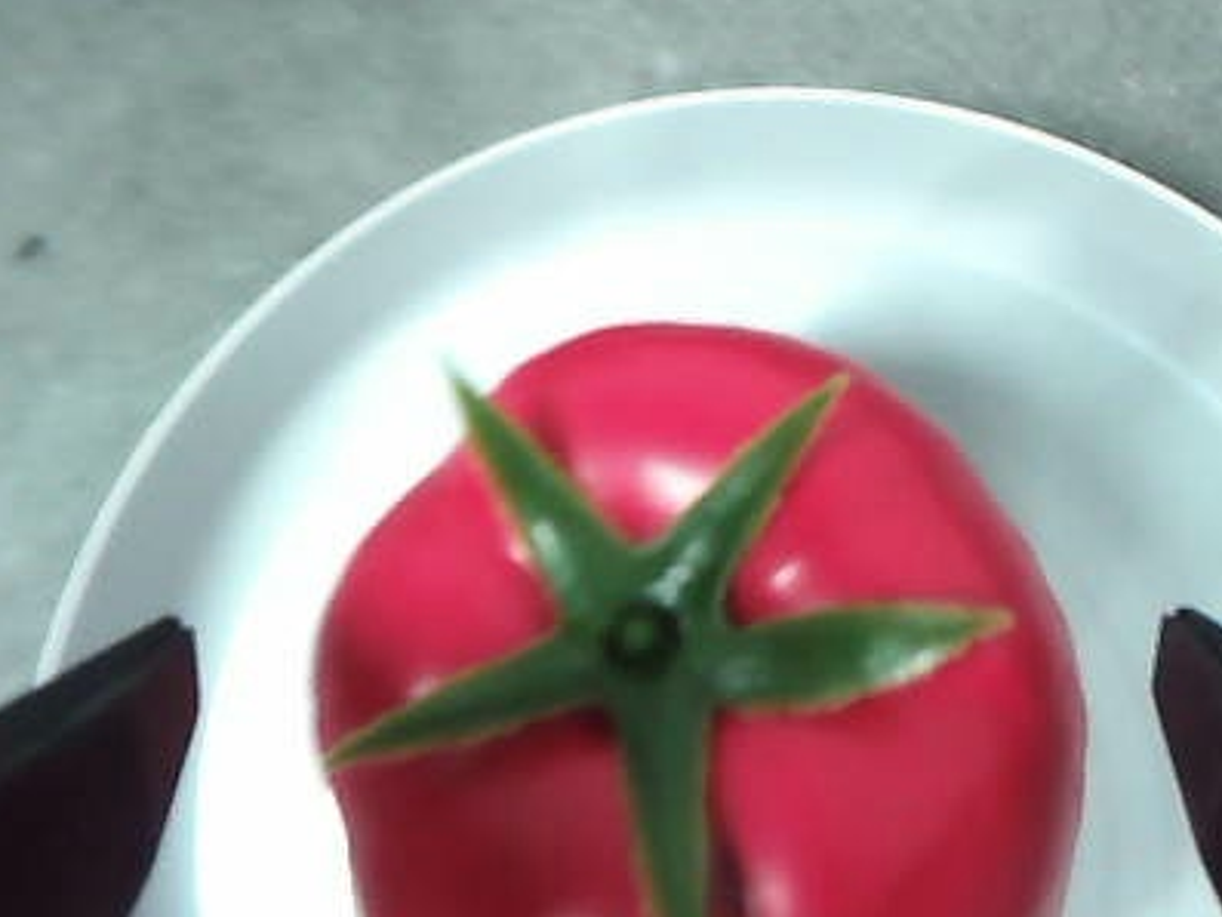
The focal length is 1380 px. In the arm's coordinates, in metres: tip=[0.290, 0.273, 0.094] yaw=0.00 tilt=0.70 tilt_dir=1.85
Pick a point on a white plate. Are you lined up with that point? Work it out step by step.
White plate: pixel (1205, 395)
Going straight down, the gripper lands at: (688, 658)
Gap right in the image: about 0.054 m
Gap up in the image: about 0.036 m
Image right, in the arm's axes = (cos(yaw), sin(yaw)) = (cos(0.00), sin(0.00)) = (1.000, 0.000)
Image up, in the arm's axes = (-sin(yaw), cos(yaw)) = (0.000, 1.000)
Move = gap right * image right + gap up * image up = 0.054 * (1.000, 0.000) + 0.036 * (0.000, 1.000) = (0.054, 0.036) m
Goal = tip + move = (0.290, 0.273) + (0.054, 0.036) = (0.344, 0.309) m
Length of the move = sqrt(0.054^2 + 0.036^2) = 0.065 m
Lined up (within 0.02 m)? 0.065 >= 0.02, so no
